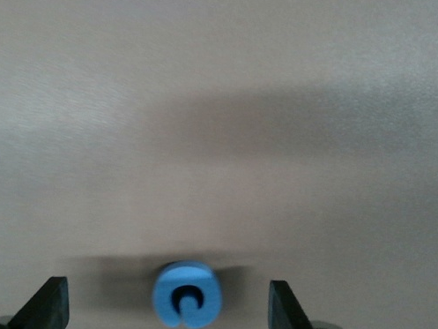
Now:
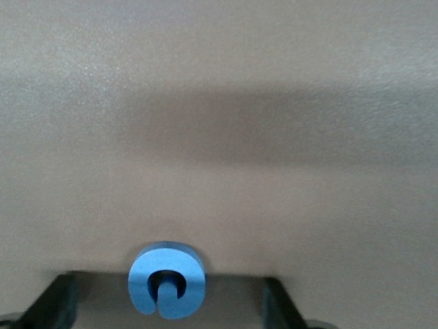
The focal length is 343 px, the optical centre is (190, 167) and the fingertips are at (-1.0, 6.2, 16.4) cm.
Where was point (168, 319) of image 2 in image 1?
out of view
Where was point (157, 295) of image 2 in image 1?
[180, 308]
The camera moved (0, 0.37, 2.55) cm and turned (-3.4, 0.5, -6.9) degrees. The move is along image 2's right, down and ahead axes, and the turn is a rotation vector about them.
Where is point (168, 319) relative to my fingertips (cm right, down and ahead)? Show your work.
Match in image 1: out of view, so can't triangulate
Depth ~ 14.9 cm
Right of the camera = (x - centre x) * depth / focal length = (168 - 190) * 14.9 / 343 = -1.0 cm
Down from the camera = (y - centre y) * depth / focal length = (319 - 167) * 14.9 / 343 = 6.6 cm
Offset = (right, down, depth) - fingertips = (-1.0, 6.6, 14.9) - (-1.0, 6.2, 16.4) = (0.0, 0.4, -1.5) cm
If I closed now, would that point be between the fingertips? yes
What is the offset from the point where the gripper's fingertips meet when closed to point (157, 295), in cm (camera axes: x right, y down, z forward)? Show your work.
Match in image 1: (180, 308)
Lens distortion: small
Corrected for the turn = (180, 308) rotated by (3.4, -0.5, 6.9) degrees = (162, 283)
Parallax in y = 283 - 295 = -12 px
Pixels from centre = 283 - 167 = 116 px
Depth = (focal length * move down - pixels from centre * move ahead) / parallax = (343 * 0.37 - 116 * 2.55) / (-12) = (126.91 - 295.8) / (-12) = -168.89 / (-12) = 14.1 cm
Right of the camera = (x - centre x) * depth / focal length = (157 - 190) * 14.1 / 343 = -1.4 cm
Down from the camera = (y - centre y) * depth / focal length = (295 - 167) * 14.1 / 343 = 5.3 cm
Offset = (right, down, depth) - fingertips = (-1.4, 5.3, 14.1) - (-1.0, 6.2, 16.4) = (-0.4, -0.9, -2.3) cm
If I closed now, would that point be between the fingertips? maybe
